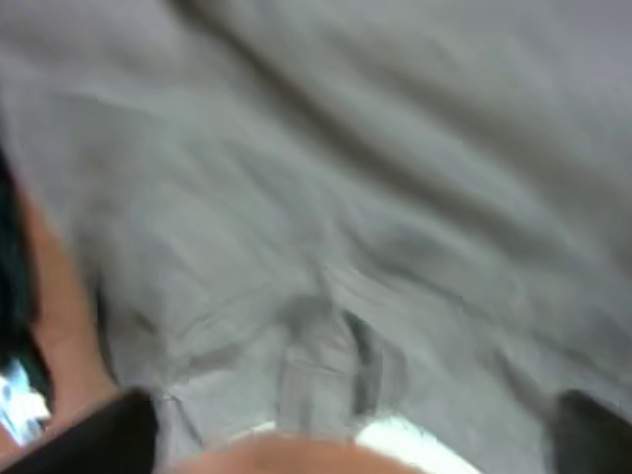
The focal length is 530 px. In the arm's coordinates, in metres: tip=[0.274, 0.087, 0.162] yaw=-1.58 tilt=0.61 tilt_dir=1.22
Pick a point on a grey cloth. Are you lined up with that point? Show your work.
Grey cloth: at (411, 162)
Spot straight below the gripper: (565, 229)
Gap right in the image ≈ -0.077 m
Gap up in the image ≈ 0.024 m
Image right, in the arm's axes = (cos(yaw), sin(yaw)) = (cos(-1.58), sin(-1.58)) = (-0.009, -1.000)
Image up, in the arm's axes = (-sin(yaw), cos(yaw)) = (1.000, -0.009)
Move = gap right × image right + gap up × image up = -0.077 × (-0.009, -1.000) + 0.024 × (1.000, -0.009) = (0.025, 0.077) m
New position = tip + move = (0.274, 0.087) + (0.025, 0.077) = (0.299, 0.164) m
Length of the move = √(0.025² + 0.077²) = 0.081 m
Lined up (within 0.02 m)? 0.081 ≥ 0.02, so no
